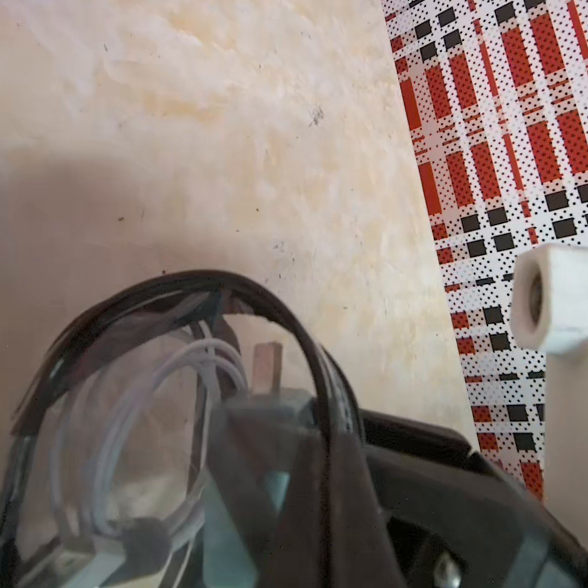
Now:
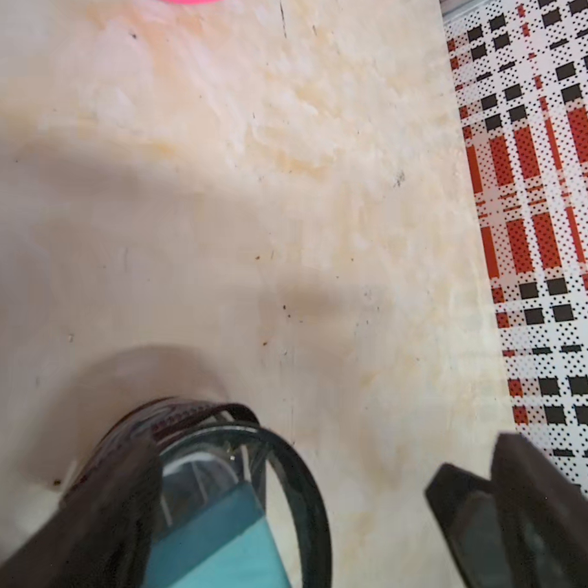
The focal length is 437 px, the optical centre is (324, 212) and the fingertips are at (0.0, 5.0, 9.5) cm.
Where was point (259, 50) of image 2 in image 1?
out of view
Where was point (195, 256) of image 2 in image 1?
[22, 224]
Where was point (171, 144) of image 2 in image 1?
out of view
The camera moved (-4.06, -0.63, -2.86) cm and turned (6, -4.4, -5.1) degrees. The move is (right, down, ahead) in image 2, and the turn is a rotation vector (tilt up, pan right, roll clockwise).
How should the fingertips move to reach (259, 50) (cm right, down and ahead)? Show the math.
Same point in image 1: out of view, so can't triangulate
Depth ~ 26.8 cm
Right of the camera ~ -4.0 cm
Down from the camera ~ -9.3 cm
From the fingertips = (right, down, depth) - fingertips = (-4.0, -9.3, 26.8) - (0.0, 5.0, 9.5) = (-4.0, -14.3, 17.3) cm
Between the fingers? no
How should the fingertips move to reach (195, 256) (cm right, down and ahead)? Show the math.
Same point in image 1: (22, 224)
Lens distortion: small
With the camera's turn undone = (22, 224) rotated by (-6, 4.4, 5.1) degrees = (66, 244)
Parallax in x = 66 - 195 = -129 px
Pixels from centre = 66 - 324 = -258 px
Depth = (focal length * move right - pixels from centre * move ahead) / parallax = (437 * (-4.06) - (-258) * (-2.86)) / (-129) = (-1774.22 - 737.88) / (-129) = -2512.1 / (-129) = 19.5 cm
Right of the camera ~ -5.8 cm
Down from the camera ~ 1.8 cm
From the fingertips = (right, down, depth) - fingertips = (-5.8, 1.8, 19.5) - (0.0, 5.0, 9.5) = (-5.8, -3.2, 10.0) cm
Between the fingers? no
